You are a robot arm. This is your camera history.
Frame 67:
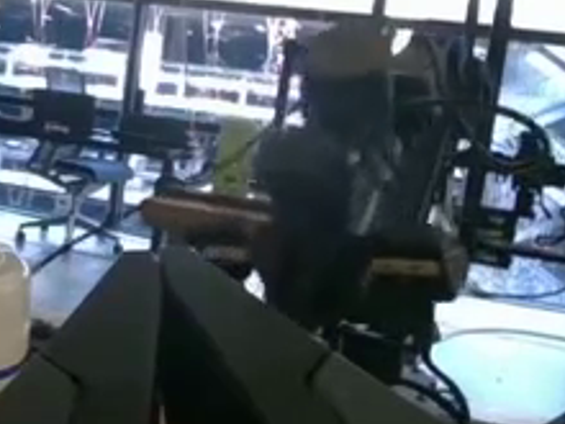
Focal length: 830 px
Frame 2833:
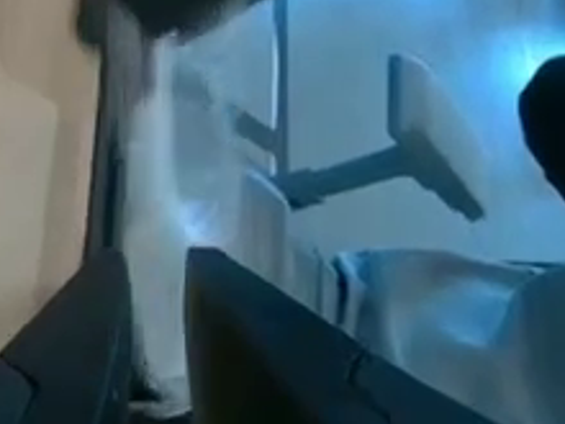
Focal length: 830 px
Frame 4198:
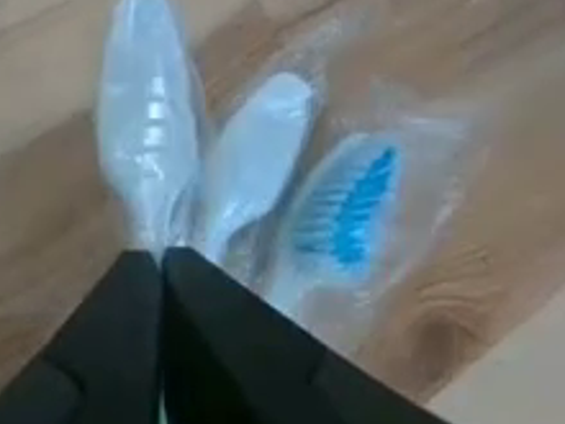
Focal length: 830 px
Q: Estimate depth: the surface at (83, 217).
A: 0.14 metres
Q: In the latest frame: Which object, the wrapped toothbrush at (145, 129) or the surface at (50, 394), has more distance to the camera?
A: the wrapped toothbrush at (145, 129)
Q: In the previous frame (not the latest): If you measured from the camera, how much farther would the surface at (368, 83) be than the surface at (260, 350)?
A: 2.56 metres
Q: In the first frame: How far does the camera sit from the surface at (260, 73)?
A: 4.61 metres
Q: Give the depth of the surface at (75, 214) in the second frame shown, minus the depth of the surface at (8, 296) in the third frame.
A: 0.18 metres
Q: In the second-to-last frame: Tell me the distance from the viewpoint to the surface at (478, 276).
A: 0.86 metres
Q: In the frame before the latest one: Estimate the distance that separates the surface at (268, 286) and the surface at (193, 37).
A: 0.06 metres
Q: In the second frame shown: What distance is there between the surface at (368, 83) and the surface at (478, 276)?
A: 1.84 metres
